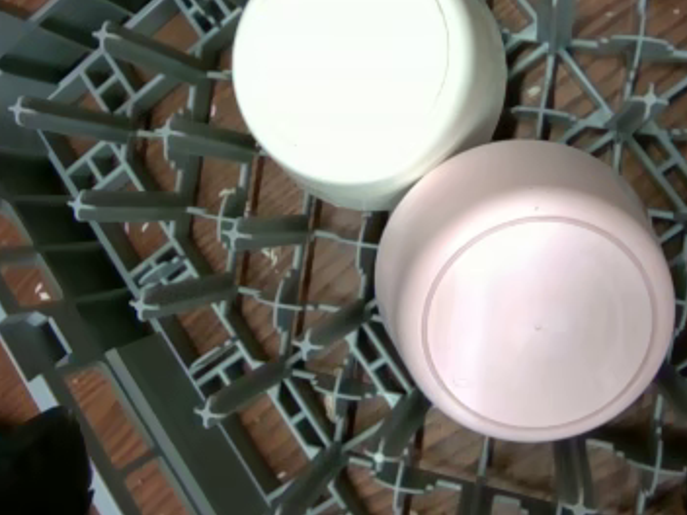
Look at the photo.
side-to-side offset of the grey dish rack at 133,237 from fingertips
15.0 cm to the left or so.

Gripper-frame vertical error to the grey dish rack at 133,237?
It's 9.6 cm down.

